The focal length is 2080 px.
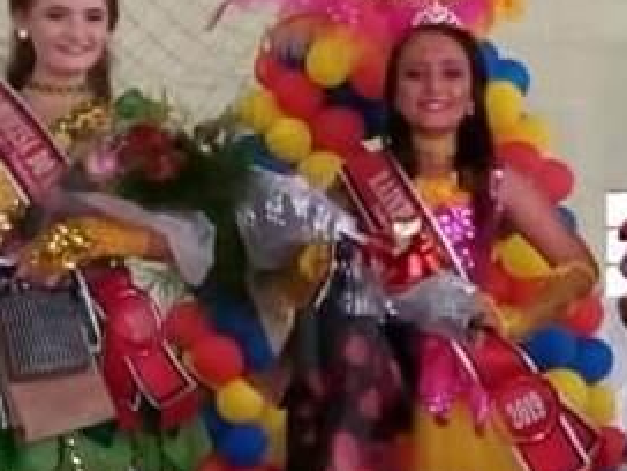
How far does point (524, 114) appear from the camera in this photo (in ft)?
16.2

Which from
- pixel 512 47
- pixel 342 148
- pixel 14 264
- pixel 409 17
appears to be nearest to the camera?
pixel 14 264

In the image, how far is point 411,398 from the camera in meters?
3.20

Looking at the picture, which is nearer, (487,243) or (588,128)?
(487,243)

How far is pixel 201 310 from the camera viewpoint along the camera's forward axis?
11.0 ft

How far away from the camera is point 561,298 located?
3310 millimetres

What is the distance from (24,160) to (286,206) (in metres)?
0.39

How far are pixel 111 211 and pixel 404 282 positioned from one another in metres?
0.51

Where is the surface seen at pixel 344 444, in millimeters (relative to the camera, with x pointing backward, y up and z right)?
(-3137, -312, 47)

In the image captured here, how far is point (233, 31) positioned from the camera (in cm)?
681

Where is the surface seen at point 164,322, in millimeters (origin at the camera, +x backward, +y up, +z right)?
(-3175, -130, -224)

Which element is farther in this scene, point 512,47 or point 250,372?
point 512,47

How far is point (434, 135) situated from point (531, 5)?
450 cm

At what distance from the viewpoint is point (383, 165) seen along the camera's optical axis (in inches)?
132

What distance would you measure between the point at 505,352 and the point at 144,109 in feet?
2.24

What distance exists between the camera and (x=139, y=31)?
667cm

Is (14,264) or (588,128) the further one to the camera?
(588,128)

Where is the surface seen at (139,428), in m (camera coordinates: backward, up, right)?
(-3.06, -0.28, -0.25)

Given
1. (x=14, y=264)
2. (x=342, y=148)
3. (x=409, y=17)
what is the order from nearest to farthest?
(x=14, y=264), (x=409, y=17), (x=342, y=148)

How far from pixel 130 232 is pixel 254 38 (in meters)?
3.82

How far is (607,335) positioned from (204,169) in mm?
3344

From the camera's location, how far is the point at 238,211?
3.07 m

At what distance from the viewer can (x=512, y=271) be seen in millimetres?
3685
